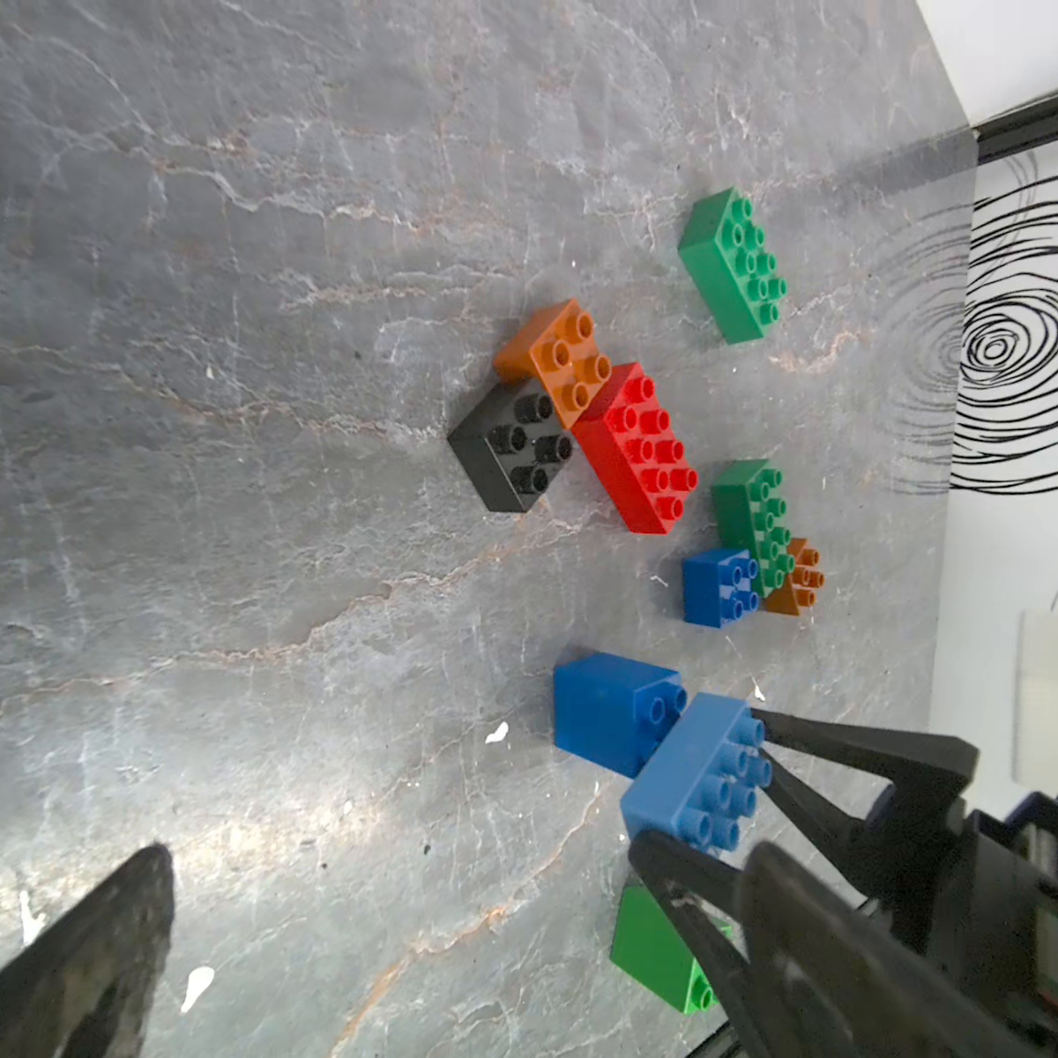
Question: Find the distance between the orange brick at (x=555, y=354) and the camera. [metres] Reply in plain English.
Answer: The orange brick at (x=555, y=354) is at a depth of 0.206 m.

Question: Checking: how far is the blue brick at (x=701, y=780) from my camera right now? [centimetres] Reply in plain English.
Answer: In camera coordinates, the blue brick at (x=701, y=780) has a depth of 19.4 cm.

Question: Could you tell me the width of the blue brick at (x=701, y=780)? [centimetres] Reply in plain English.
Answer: A gripper closing on the blue brick at (x=701, y=780) needs an opening of about 3.8 cm.

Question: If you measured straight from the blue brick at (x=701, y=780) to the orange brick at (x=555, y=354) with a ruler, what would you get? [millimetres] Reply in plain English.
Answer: The segment joining the blue brick at (x=701, y=780) and the orange brick at (x=555, y=354) has a length of 142 mm.

